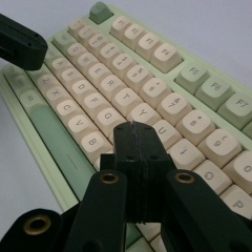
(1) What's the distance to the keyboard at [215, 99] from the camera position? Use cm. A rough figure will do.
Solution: 15 centimeters
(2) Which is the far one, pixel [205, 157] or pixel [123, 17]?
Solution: Pixel [123, 17]
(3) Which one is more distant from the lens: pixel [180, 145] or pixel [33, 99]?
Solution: Pixel [33, 99]
